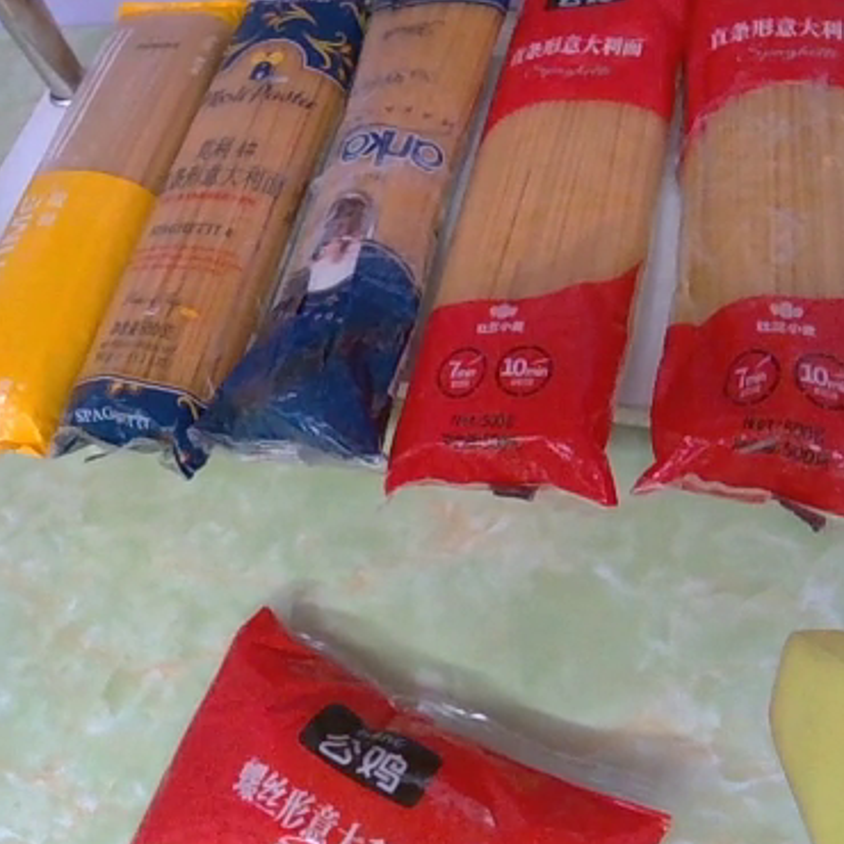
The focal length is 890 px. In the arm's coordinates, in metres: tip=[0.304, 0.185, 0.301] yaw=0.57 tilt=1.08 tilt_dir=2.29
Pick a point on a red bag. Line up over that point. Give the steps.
Red bag: pixel (370, 769)
Spot straight below the gripper: below the picture
Offset right in the picture ≈ -0.056 m
Offset up in the picture ≈ 0.035 m
Picture right, in the arm's axes = (cos(yaw), sin(yaw)) = (cos(0.57), sin(0.57)) = (0.842, 0.540)
Picture up, in the arm's axes = (-sin(yaw), cos(yaw)) = (-0.540, 0.842)
Move = offset right × picture right + offset up × picture up = -0.056 × (0.842, 0.540) + 0.035 × (-0.540, 0.842) = (-0.066, -0.001) m
Target = tip + move = (0.304, 0.185) + (-0.066, -0.001) = (0.238, 0.184) m
Distance to move = √((-0.066)² + (-0.001)²) = 0.066 m
Lined up before the move (within 0.02 m)? 0.066 ≥ 0.02, so no
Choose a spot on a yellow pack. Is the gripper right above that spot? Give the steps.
Yellow pack: pixel (49, 288)
Spot straight below the gripper: below the picture
Offset right in the picture ≈ -0.189 m
Offset up in the picture ≈ 0.239 m
Picture right, in the arm's axes = (cos(yaw), sin(yaw)) = (cos(0.57), sin(0.57)) = (0.842, 0.540)
Picture up, in the arm's axes = (-sin(yaw), cos(yaw)) = (-0.540, 0.842)
Move = offset right × picture right + offset up × picture up = -0.189 × (0.842, 0.540) + 0.239 × (-0.540, 0.842) = (-0.288, 0.099) m
Target = tip + move = (0.304, 0.185) + (-0.288, 0.099) = (0.016, 0.284) m
Distance to move = √((-0.288)² + 0.099²) = 0.305 m
Lined up (within 0.02 m)? 0.305 ≥ 0.02, so no
